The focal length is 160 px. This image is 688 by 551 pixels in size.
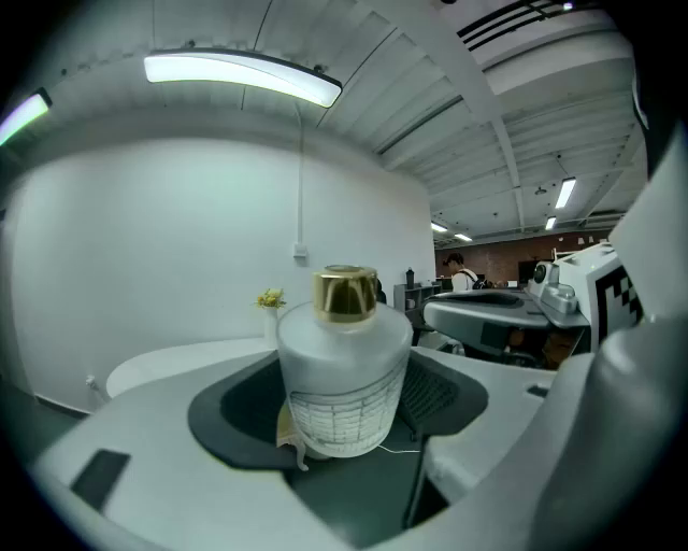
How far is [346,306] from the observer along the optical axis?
0.064 m

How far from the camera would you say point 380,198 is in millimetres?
1669

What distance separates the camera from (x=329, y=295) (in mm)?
65

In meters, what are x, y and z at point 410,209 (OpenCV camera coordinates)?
(0.881, -0.865, 1.999)

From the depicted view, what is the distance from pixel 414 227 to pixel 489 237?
4905mm

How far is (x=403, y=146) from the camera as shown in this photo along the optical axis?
5.095 ft

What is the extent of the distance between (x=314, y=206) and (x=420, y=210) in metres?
1.716

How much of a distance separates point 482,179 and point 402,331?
3484mm

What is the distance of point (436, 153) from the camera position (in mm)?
1728

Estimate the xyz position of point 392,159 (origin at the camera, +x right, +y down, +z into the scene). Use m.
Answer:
(0.589, -1.380, 1.681)

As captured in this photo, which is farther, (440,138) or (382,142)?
(382,142)

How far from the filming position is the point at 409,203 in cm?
200.1

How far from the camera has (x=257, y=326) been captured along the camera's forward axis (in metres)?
0.934

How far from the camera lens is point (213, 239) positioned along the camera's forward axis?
819 millimetres

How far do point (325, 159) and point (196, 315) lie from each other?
61.87 inches

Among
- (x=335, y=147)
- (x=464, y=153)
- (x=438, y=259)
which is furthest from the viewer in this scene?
(x=438, y=259)

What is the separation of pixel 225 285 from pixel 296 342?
104.8cm

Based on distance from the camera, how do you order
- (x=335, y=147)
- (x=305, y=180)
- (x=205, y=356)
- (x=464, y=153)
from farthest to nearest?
(x=464, y=153) > (x=335, y=147) > (x=305, y=180) > (x=205, y=356)

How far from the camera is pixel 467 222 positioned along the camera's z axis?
3.867 metres

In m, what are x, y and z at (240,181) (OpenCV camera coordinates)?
(-0.710, -0.633, 0.909)

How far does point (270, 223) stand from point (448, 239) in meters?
5.122

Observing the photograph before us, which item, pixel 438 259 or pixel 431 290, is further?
pixel 438 259
